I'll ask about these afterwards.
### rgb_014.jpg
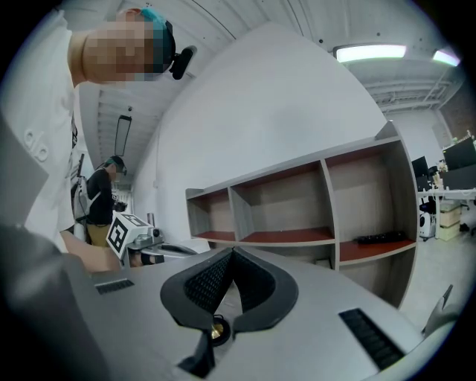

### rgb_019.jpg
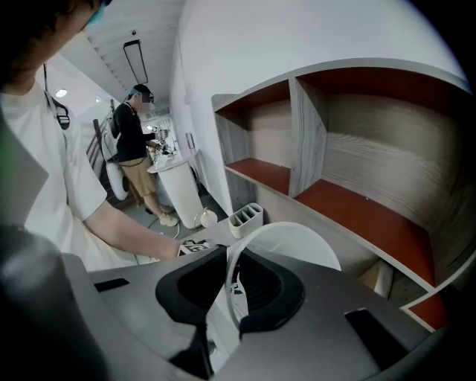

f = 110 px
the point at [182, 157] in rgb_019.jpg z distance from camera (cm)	100.8
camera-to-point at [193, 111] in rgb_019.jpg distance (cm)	106.3
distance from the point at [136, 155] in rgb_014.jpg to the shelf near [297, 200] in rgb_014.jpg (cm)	399.1
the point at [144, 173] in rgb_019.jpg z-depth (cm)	107.1
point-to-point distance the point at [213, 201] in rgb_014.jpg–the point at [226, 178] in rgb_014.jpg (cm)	16.4
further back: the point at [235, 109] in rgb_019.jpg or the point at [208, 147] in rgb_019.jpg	point at [208, 147] in rgb_019.jpg
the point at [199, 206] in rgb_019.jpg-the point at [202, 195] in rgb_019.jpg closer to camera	point at [199, 206] in rgb_019.jpg
